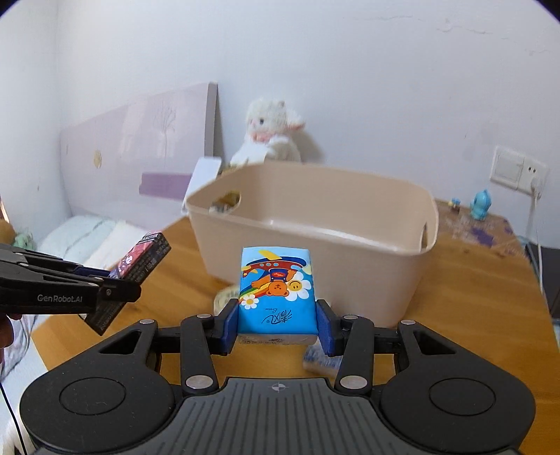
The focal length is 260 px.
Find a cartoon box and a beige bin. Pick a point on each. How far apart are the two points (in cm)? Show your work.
Cartoon box: at (277, 296), depth ~ 13.8 cm
Beige bin: at (368, 229), depth ~ 41.0 cm
Offset in the image plane ~ 15.6 cm
Depth offset = 41.0 - 13.8 = 27.2 cm
Distance = sqrt(offset in the image plane**2 + depth offset**2) = sqrt(15.6**2 + 27.2**2) = 31.4 cm
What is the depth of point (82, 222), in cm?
123.1
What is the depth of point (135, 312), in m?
0.31
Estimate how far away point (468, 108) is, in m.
0.43
